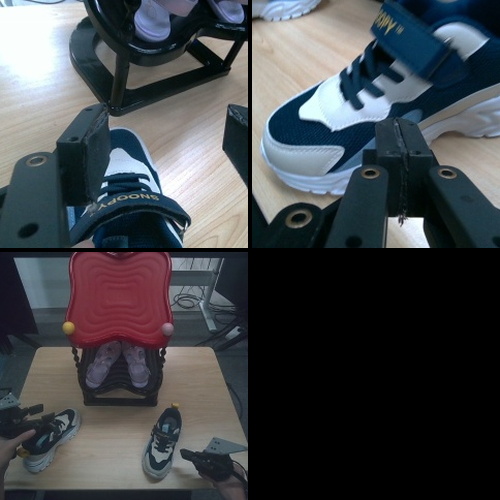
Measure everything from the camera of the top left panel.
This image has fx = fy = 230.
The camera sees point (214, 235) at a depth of 8.7 inches.
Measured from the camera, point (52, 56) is 14.5 inches away.
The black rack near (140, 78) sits 14.4 inches from the camera.
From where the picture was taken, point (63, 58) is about 14.5 inches away.
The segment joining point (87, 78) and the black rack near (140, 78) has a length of 3.5 inches.
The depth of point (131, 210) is 5.2 inches.
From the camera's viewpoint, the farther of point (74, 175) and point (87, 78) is point (87, 78).
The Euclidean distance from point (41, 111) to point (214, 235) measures 9.7 inches.
